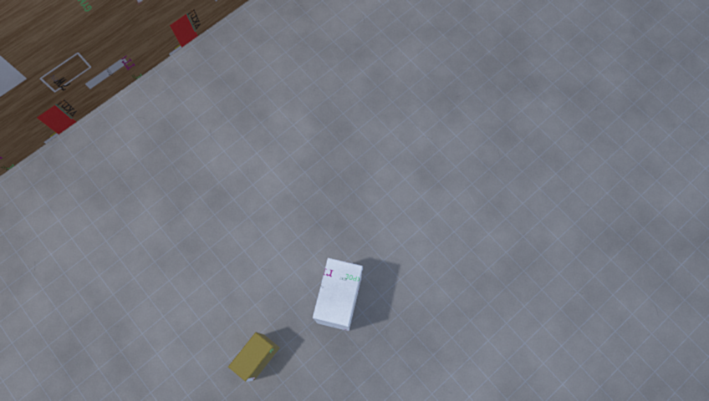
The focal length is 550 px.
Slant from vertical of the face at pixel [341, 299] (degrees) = 90
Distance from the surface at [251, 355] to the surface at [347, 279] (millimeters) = 111
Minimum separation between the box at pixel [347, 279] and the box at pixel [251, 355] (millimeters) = 44
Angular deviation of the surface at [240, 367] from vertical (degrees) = 90
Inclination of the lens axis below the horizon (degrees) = 74
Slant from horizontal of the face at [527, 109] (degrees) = 0
